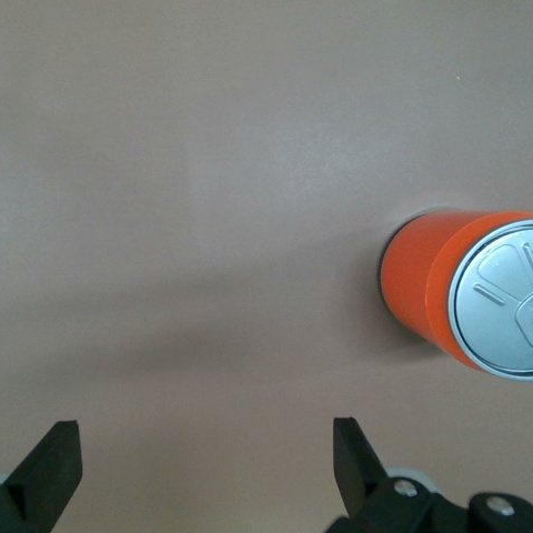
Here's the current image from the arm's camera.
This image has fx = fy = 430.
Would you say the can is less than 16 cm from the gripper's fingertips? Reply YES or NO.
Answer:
NO
